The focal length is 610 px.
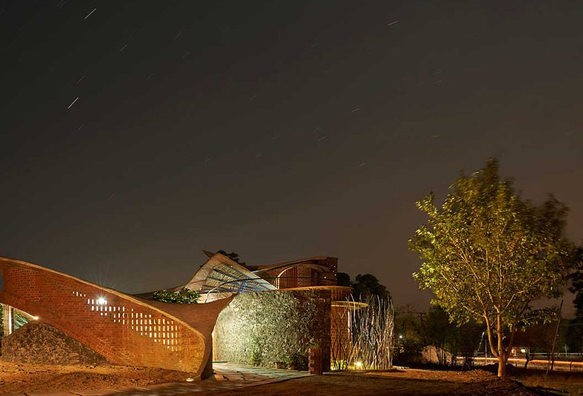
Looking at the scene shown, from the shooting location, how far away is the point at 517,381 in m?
11.4

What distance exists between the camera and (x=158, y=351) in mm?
14319

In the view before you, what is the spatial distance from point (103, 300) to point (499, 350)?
9.21 metres

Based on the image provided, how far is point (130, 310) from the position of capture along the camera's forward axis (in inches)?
577

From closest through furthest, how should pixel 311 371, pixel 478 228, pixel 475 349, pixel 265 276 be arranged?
pixel 478 228
pixel 311 371
pixel 265 276
pixel 475 349

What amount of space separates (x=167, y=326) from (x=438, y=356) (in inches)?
468

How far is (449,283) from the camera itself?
13231 millimetres

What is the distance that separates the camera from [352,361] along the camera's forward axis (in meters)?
16.7

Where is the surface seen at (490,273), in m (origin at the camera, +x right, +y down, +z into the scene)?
(4.15, 1.58, 12.81)

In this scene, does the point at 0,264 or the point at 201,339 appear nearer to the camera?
the point at 201,339

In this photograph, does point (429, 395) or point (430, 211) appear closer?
point (429, 395)

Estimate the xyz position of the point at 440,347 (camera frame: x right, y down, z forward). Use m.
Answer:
(6.03, 6.05, 24.87)

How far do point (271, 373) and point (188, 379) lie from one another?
260 cm

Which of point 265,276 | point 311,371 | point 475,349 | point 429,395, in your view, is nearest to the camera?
point 429,395

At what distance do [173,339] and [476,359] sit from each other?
20.6 m

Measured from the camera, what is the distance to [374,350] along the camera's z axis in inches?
656

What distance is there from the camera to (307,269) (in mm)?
23229

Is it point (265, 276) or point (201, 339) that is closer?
point (201, 339)

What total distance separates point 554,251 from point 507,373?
8.35 m

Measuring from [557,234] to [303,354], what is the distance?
24.4ft

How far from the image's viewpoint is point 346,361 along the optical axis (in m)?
16.8

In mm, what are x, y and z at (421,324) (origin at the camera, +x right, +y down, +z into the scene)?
(6152, 5987, 28954)

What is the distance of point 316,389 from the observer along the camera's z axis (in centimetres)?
1142
